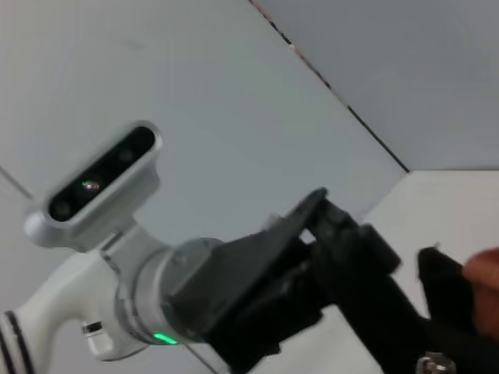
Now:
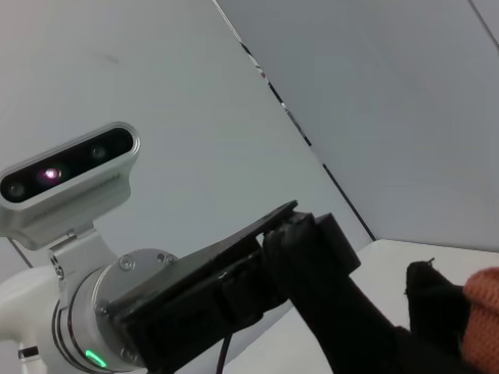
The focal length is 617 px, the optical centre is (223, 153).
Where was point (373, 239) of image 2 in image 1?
[406, 171]
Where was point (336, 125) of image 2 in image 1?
[354, 66]
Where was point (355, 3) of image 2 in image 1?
out of view
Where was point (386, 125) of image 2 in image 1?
[402, 60]
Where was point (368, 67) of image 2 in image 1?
[376, 7]
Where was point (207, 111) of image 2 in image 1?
[224, 73]
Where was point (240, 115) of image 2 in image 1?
[258, 71]
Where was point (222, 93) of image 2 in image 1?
[236, 52]
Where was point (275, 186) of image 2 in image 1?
[302, 135]
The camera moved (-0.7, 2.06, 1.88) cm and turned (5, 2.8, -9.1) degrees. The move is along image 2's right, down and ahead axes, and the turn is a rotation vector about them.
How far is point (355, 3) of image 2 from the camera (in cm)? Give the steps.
Match in image 1: out of view, so can't triangulate
Estimated depth ≈ 65.0 cm
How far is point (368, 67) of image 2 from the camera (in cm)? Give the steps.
Match in image 1: (376, 7)
Lens distortion: small
With the camera's turn undone = (376, 7) rotated by (-5, -2.8, 9.1) degrees = (359, 87)
Disparity in y = 87 - 67 = 20 px
Pixels from centre = 87 - 153 = -66 px
Depth = (focal length · move down - pixels from centre · move ahead) / disparity = (617 · 2.06 - (-66) · 1.88) / 20 = (1271.02 - (-124.08)) / 20 = 1395.1 / 20 = 69.8 cm
